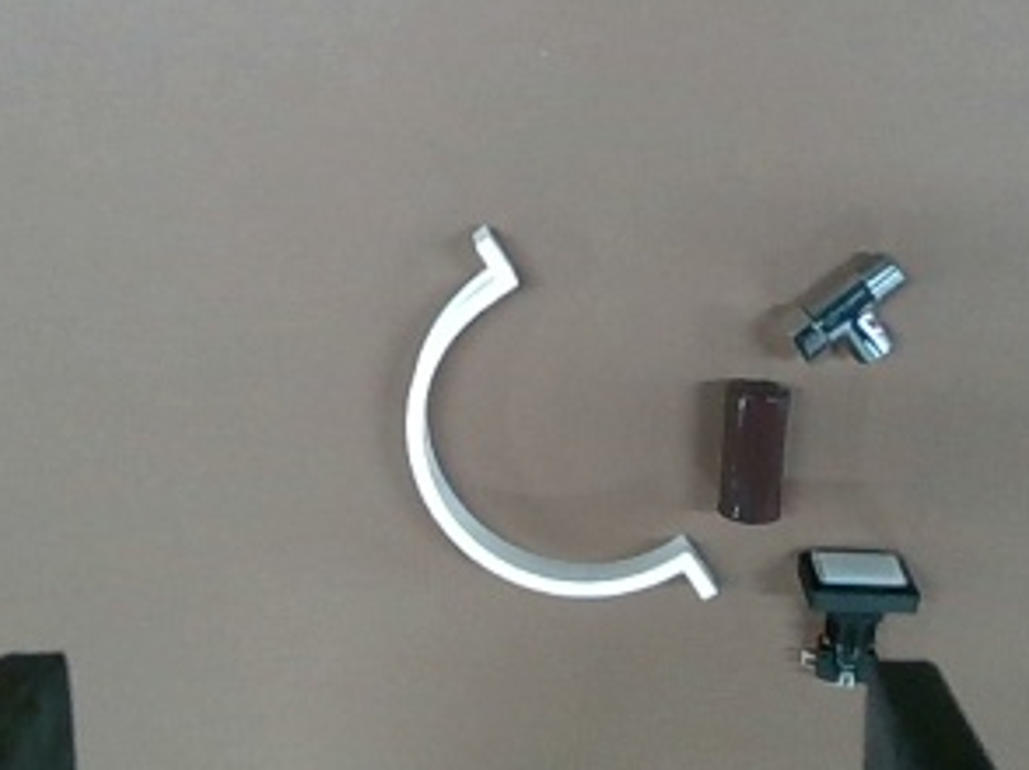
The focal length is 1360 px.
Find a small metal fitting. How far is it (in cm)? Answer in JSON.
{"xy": [841, 306], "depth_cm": 60.8}
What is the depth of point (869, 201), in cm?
62.0
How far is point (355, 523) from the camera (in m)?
0.638
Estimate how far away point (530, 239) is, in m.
0.619
